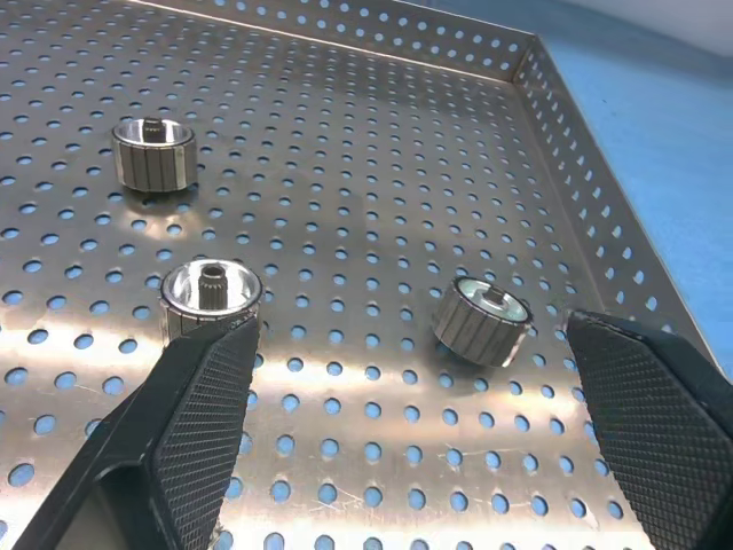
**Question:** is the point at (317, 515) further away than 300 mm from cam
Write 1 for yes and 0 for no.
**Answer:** 0

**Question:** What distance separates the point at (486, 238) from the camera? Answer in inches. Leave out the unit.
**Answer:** 9.8

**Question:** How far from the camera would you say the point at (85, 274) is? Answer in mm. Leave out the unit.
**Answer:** 180

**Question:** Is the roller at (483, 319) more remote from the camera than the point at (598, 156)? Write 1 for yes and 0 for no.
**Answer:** 0

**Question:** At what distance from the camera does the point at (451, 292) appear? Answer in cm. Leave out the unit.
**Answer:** 18.1

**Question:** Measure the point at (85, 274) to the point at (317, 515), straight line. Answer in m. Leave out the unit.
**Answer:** 0.128

